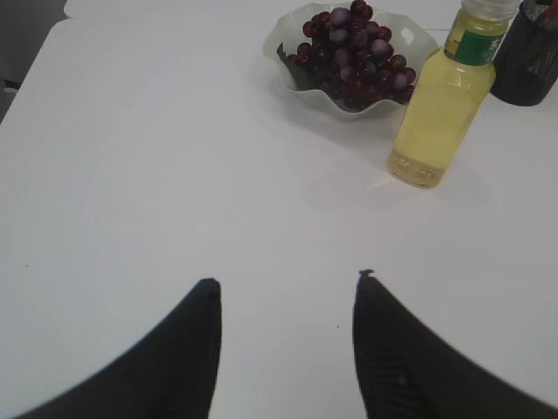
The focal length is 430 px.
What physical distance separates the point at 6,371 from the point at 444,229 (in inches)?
15.28

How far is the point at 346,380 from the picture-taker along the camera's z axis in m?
0.33

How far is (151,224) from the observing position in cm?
40.3

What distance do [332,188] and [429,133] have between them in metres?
0.11

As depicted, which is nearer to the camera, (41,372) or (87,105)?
(41,372)

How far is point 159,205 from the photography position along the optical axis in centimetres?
41.8

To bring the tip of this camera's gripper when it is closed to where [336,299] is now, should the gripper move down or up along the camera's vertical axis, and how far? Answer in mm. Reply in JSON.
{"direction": "down", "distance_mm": 57}

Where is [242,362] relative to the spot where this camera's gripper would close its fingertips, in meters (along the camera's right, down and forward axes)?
(-0.030, 0.096, 0.209)

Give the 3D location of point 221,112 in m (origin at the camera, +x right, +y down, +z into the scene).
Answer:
(-0.068, -0.099, 0.510)

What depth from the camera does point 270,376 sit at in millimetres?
324

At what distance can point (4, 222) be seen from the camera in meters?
0.40

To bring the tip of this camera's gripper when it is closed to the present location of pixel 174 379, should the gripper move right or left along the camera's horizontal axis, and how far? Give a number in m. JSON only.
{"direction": "left", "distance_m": 0.020}

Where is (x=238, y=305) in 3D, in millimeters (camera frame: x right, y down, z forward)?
(-34, 91, 358)

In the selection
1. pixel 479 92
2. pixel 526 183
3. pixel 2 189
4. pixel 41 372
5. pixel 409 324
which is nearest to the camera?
pixel 409 324

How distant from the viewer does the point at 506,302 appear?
37.6 cm

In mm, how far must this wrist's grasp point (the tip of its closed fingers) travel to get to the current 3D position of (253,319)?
242

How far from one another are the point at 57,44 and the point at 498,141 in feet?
1.87

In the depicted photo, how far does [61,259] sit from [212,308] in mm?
322

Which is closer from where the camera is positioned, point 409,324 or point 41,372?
point 409,324

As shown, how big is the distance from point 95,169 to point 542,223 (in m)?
0.46

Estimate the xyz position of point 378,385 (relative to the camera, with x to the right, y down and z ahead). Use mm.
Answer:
(22, 42, 95)

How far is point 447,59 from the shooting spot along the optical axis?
0.35 metres

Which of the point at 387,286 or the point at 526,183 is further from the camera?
the point at 526,183

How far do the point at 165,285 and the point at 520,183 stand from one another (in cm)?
38.1

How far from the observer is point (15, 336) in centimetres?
33.2

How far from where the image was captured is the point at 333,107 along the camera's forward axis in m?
0.46

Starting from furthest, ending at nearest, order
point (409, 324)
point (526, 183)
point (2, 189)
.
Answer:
point (526, 183) → point (2, 189) → point (409, 324)
